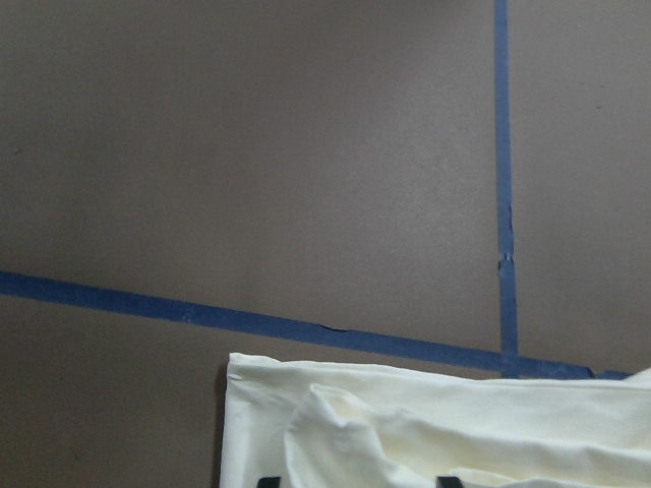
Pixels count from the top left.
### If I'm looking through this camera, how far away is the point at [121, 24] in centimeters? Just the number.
27.3

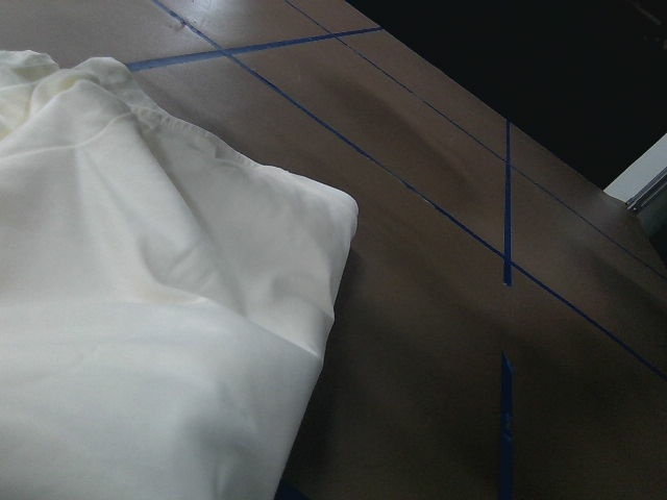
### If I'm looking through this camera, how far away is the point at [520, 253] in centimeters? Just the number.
58.2

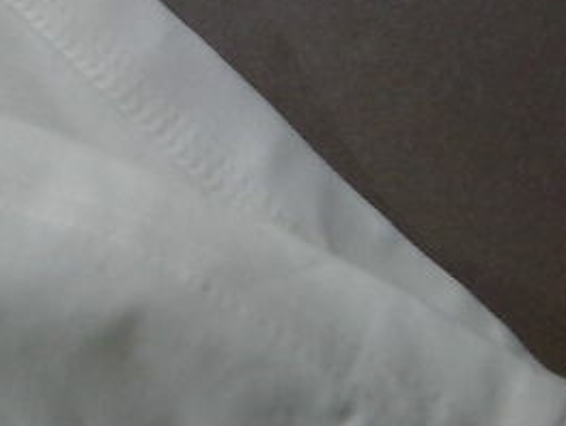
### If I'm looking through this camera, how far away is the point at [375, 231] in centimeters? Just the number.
17.1

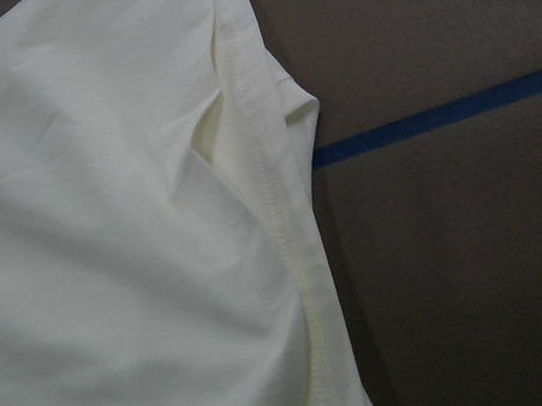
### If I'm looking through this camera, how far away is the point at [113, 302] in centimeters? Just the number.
28.5

